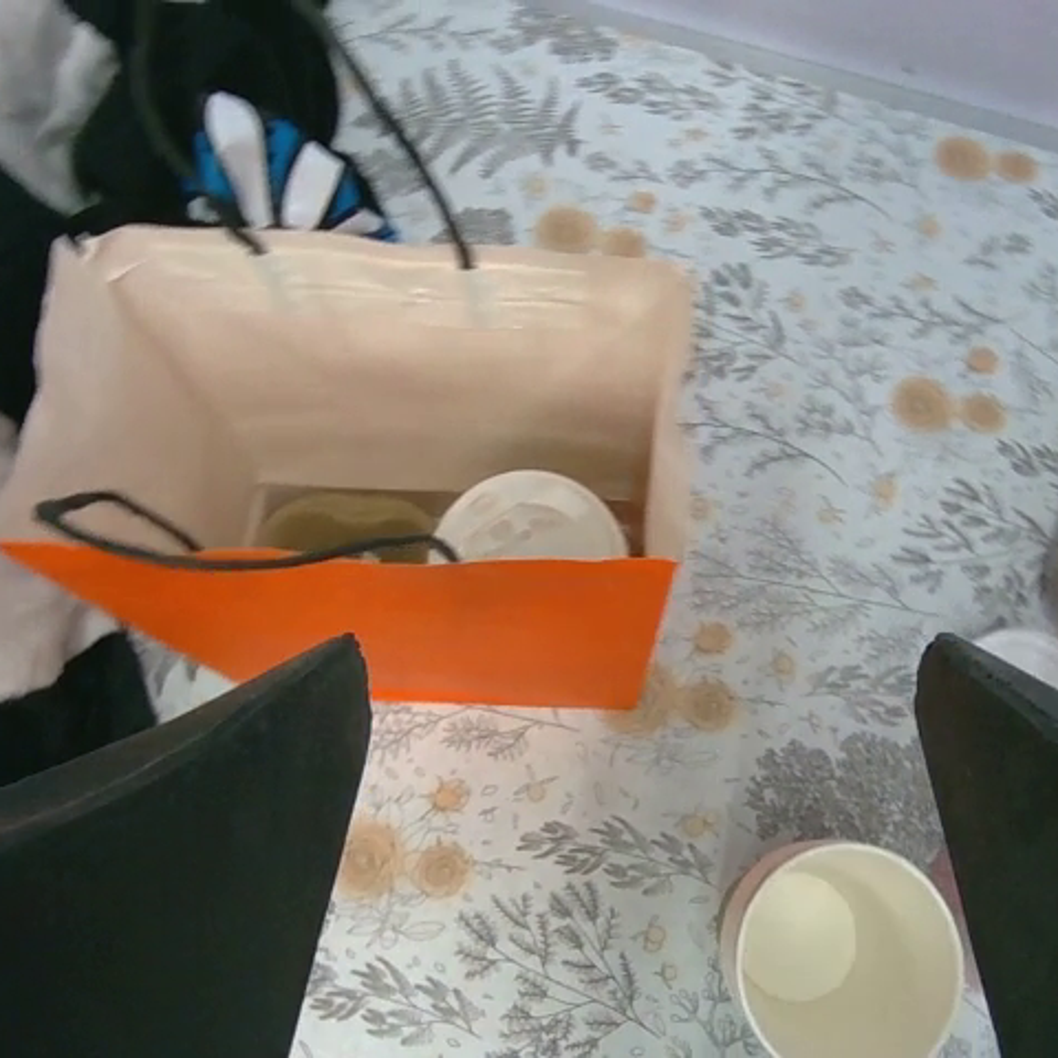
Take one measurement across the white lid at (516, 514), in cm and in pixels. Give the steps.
Actual size ≈ 7.6 cm
Endpoints: (444, 514), (611, 514)
Size in pixels = 611 − 444 = 167 px
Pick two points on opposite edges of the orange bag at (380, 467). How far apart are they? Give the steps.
Actual size ≈ 21.0 cm
Endpoints: (21, 438), (687, 493)
Size in pixels = √((687 − 21)² + (493 − 438)²) = 668 px
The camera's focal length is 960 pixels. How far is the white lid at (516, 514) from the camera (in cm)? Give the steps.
Distance = focal length × actual size / size in pixels = 960 × 7.6 / 167 = 43.7 cm
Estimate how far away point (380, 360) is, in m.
0.392
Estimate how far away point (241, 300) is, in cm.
35.0
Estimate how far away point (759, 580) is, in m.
0.575
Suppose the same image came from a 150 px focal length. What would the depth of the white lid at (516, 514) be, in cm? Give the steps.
Distance = focal length × actual size / size in pixels = 150 × 7.6 / 167 = 6.8 cm
